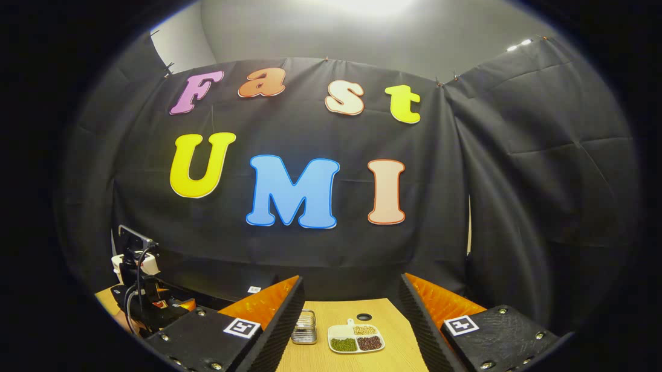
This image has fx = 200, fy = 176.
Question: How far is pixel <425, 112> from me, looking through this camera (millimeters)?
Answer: 875 mm.

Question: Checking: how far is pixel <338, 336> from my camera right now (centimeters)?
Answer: 39.1 cm.

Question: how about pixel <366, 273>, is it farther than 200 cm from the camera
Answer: No.

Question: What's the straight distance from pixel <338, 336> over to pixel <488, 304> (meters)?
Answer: 0.611 m.

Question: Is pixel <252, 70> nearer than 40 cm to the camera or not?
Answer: No.

